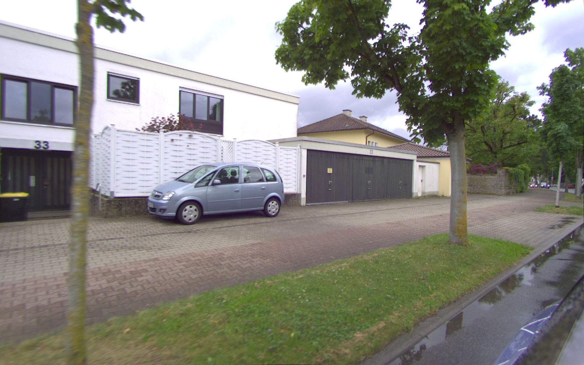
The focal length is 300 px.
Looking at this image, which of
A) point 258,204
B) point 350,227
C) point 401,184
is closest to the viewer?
point 350,227

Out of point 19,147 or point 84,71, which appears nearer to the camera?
point 84,71

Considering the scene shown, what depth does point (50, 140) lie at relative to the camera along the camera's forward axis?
36.2ft

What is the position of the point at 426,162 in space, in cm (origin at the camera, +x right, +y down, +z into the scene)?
(904, -105, 1967)

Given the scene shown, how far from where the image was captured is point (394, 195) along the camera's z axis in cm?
1738

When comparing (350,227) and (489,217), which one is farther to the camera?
(489,217)

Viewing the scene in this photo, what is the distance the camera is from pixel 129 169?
8.50 m

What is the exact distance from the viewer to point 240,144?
10958mm

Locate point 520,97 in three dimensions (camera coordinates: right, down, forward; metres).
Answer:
(23.53, -7.95, 30.52)

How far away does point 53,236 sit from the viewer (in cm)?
592

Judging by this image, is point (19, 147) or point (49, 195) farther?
point (49, 195)

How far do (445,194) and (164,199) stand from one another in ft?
63.6

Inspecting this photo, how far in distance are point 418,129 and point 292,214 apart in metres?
4.61

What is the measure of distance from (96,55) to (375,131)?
3399 cm

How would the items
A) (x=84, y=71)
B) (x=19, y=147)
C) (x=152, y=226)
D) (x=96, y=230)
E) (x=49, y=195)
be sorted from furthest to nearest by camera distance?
(x=49, y=195) → (x=19, y=147) → (x=152, y=226) → (x=96, y=230) → (x=84, y=71)

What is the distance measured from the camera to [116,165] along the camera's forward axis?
8.25 metres

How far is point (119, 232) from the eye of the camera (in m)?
6.37

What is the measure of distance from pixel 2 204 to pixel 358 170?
13240 mm

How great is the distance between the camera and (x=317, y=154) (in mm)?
13212

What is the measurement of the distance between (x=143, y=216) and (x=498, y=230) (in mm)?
9895

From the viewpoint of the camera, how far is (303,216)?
958cm

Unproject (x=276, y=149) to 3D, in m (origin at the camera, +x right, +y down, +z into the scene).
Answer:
(-0.48, -1.13, 11.93)

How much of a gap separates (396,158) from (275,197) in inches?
417
